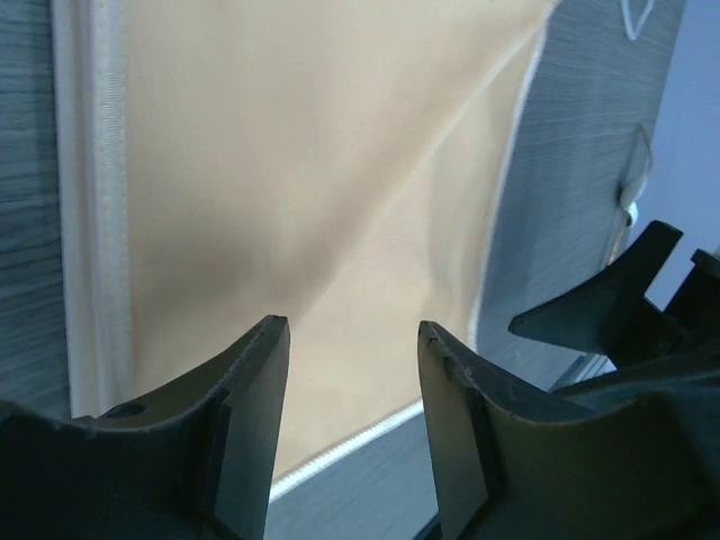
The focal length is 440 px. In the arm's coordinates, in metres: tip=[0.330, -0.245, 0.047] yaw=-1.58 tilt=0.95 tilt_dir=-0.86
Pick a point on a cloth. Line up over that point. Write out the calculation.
Cloth: at (321, 143)
Where the gripper would land: (283, 299)
Gap right in the picture ≈ 0.019 m
Gap up in the picture ≈ 0.059 m
Picture right, in the arm's axes = (cos(yaw), sin(yaw)) = (cos(-1.58), sin(-1.58)) = (-0.009, -1.000)
Picture up, in the arm's axes = (-sin(yaw), cos(yaw)) = (1.000, -0.009)
Move = gap right × picture right + gap up × picture up = 0.019 × (-0.009, -1.000) + 0.059 × (1.000, -0.009) = (0.059, -0.020) m
Goal = tip + move = (0.330, -0.245) + (0.059, -0.020) = (0.389, -0.265) m
Distance to move = √(0.059² + (-0.020)²) = 0.062 m
Lined up before moving (within 0.02 m)? 0.062 ≥ 0.02, so no
